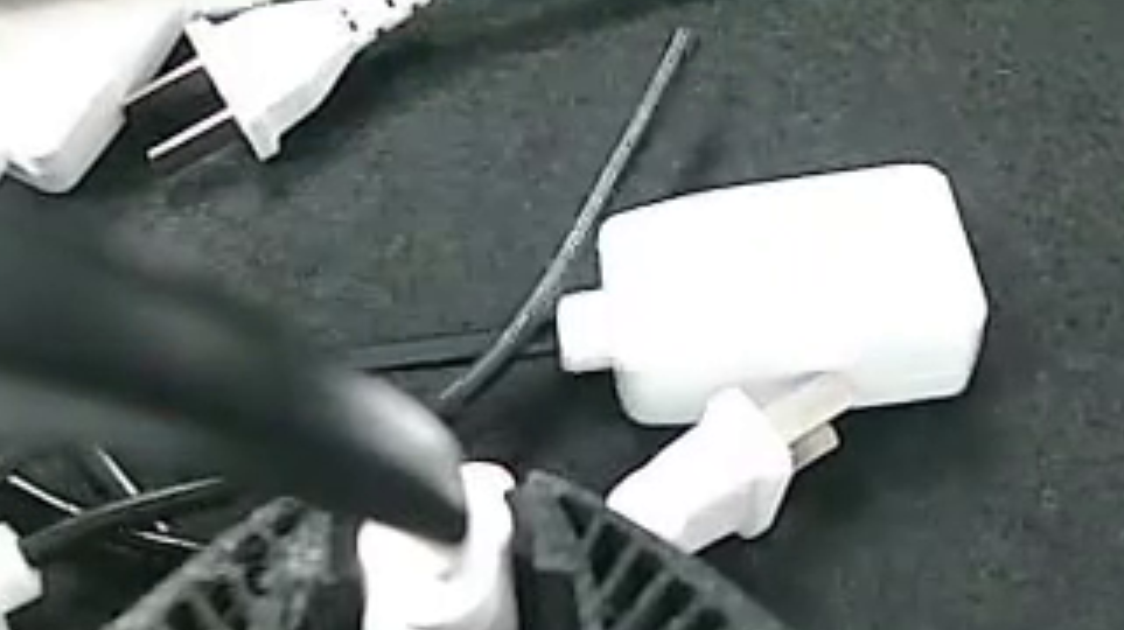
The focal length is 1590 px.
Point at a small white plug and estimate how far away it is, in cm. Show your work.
Location: (719, 481)
Edges: (701, 415), (781, 502)
Size in the image = sqrt((781 - 701)**2 + (502 - 415)**2) = 118 px
Real size ~ 1.6 cm
Depth = focal length * real size / size in the image = 1590 * 1.6 / 118 = 21.6 cm
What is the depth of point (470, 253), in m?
0.242
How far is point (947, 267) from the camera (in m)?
0.212
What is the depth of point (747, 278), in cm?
21.5
